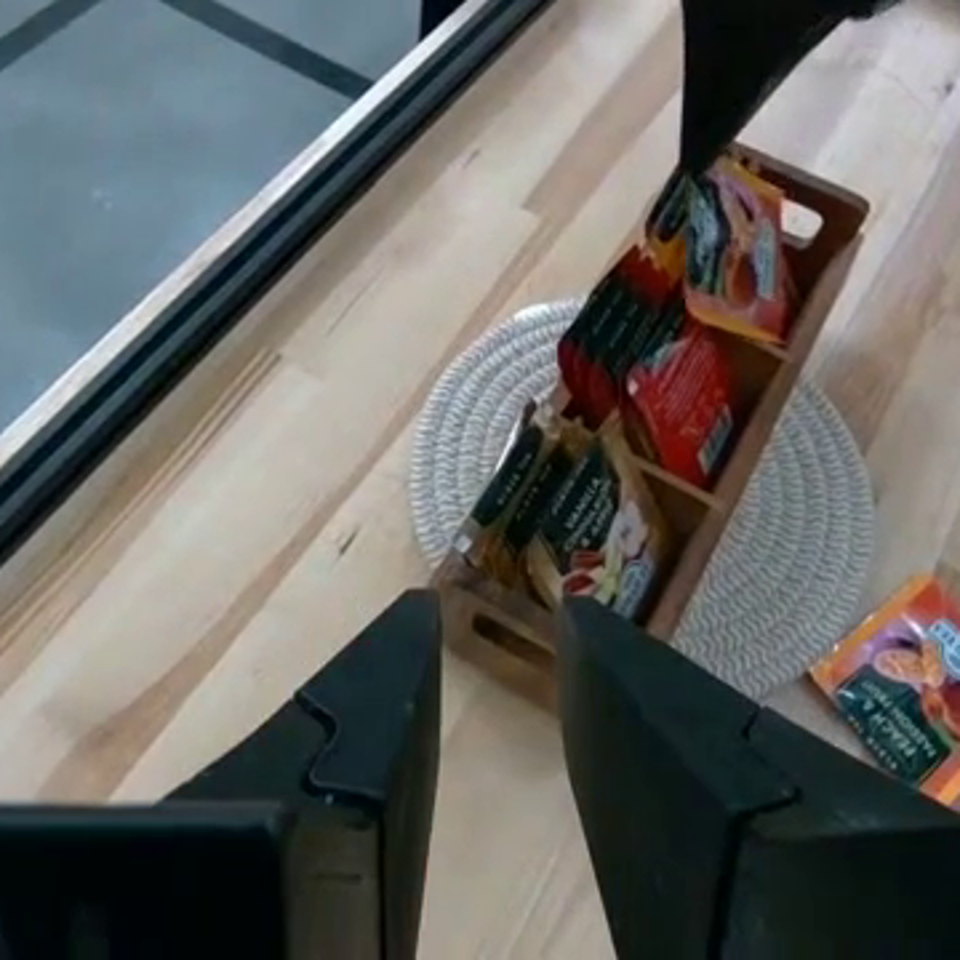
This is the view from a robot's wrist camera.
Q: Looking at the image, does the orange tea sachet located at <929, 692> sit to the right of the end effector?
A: Yes
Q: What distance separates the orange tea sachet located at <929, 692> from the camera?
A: 33.2 centimetres.
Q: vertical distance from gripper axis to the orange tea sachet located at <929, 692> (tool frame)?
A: Move 13.2 centimetres down.
